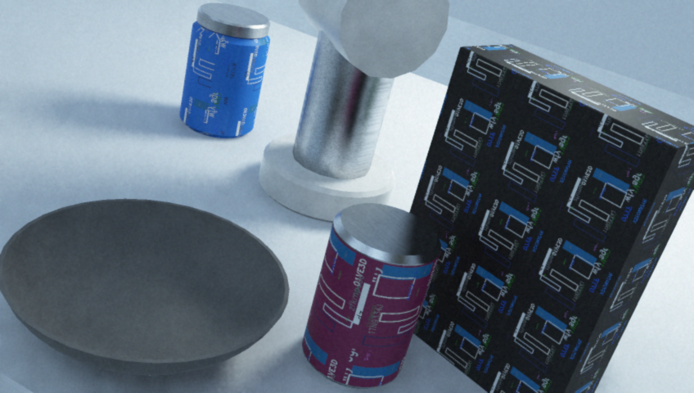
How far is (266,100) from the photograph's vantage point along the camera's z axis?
0.97 metres

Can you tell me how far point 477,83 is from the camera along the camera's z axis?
52.0cm

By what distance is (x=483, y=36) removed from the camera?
15.811 feet

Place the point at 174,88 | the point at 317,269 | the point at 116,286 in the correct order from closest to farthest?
the point at 116,286 < the point at 317,269 < the point at 174,88

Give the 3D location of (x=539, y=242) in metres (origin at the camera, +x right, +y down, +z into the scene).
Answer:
(0.127, 0.030, 0.505)

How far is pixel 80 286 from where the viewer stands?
21.58 inches

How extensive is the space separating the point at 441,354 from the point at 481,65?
0.22 m

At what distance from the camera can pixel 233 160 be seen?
0.80 meters

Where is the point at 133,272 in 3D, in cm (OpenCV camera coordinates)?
(-16.1, 5.7, 57.8)

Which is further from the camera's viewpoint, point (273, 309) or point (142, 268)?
point (142, 268)

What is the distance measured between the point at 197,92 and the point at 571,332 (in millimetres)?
482

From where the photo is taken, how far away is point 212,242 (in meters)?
0.60

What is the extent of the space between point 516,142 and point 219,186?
1.097ft

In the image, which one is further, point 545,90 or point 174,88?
point 174,88

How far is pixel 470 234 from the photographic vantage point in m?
0.54

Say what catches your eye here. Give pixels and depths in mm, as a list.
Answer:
- bowl (142, 285): 568 mm
- jar (224, 70): 798 mm

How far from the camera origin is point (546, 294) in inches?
19.99

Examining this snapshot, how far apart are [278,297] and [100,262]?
14.1 centimetres
